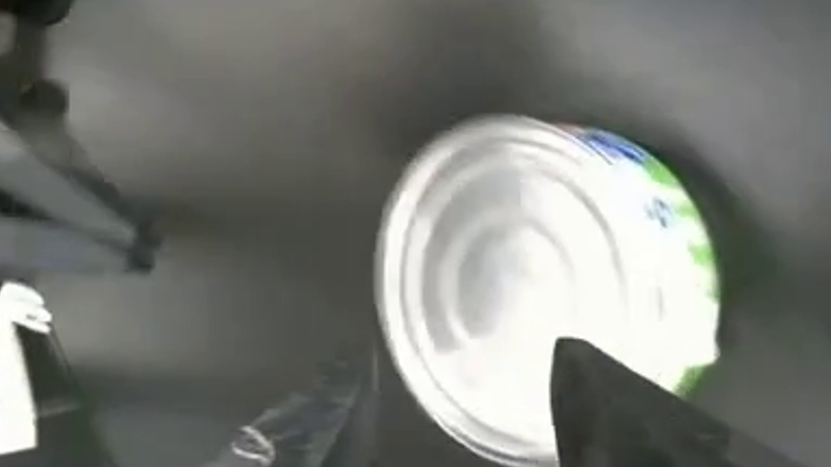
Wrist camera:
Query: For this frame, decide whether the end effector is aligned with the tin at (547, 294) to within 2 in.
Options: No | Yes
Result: Yes
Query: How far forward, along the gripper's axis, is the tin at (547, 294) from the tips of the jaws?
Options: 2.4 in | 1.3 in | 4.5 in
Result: 2.4 in
